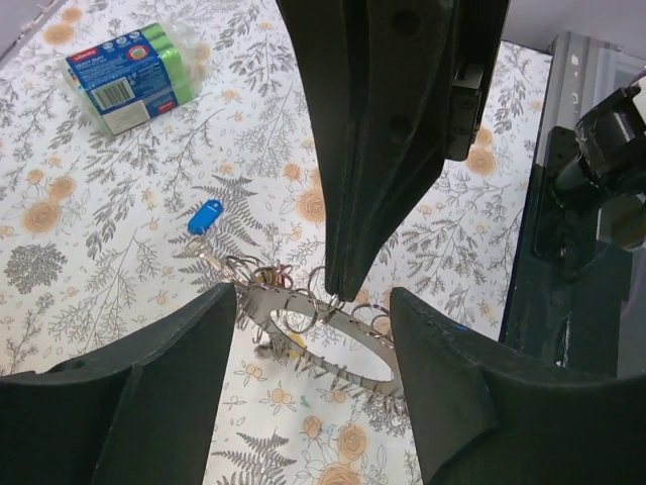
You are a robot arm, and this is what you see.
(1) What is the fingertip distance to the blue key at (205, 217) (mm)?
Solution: about 329 mm
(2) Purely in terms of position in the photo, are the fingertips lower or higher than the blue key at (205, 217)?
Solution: lower
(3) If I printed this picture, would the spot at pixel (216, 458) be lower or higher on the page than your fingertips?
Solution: lower
